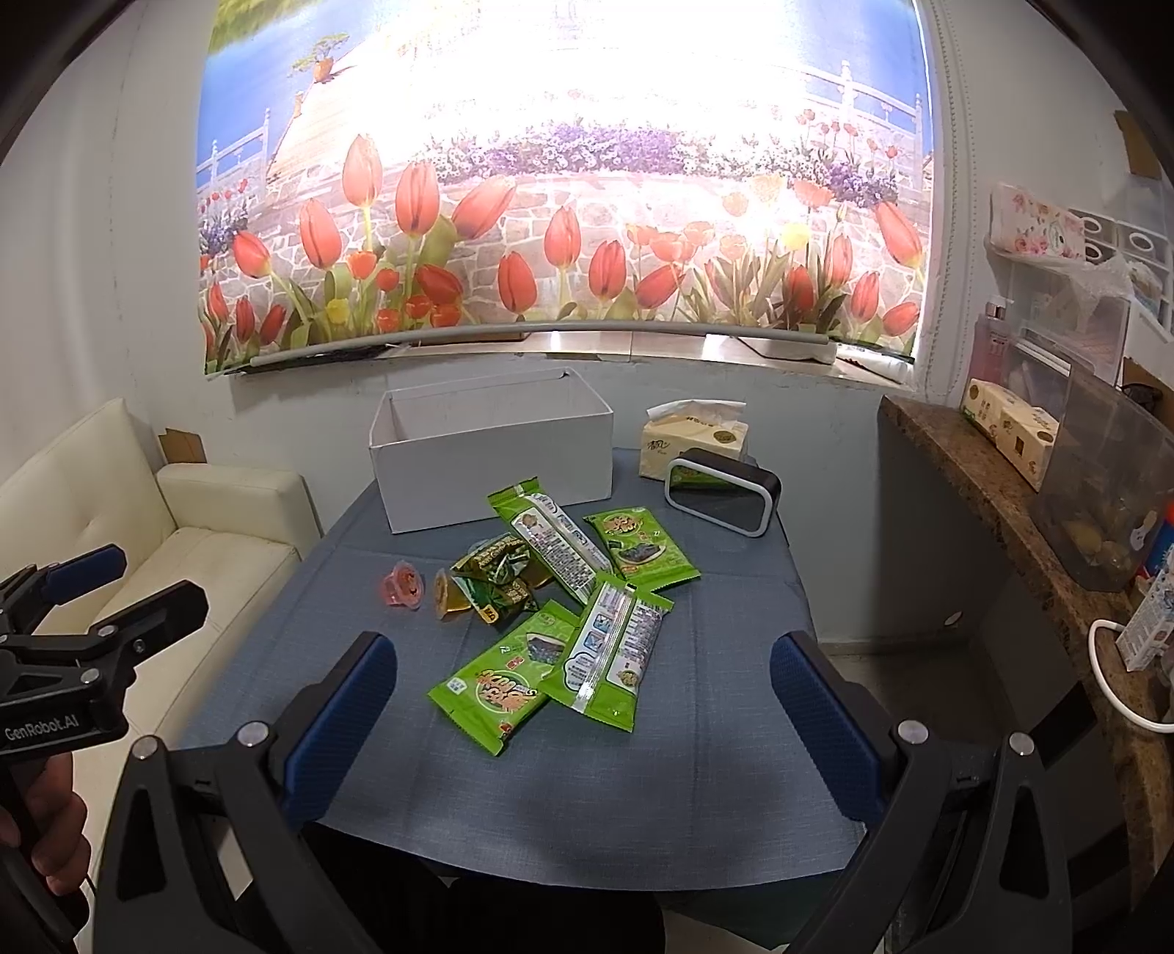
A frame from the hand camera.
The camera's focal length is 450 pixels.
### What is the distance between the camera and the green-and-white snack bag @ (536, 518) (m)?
About 0.434 meters from the camera.

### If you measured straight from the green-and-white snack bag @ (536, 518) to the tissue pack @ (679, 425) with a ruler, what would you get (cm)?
About 25.7 centimeters apart.

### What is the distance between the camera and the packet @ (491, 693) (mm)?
That's 329 millimeters.

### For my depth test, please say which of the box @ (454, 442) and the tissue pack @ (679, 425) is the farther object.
The tissue pack is farther.

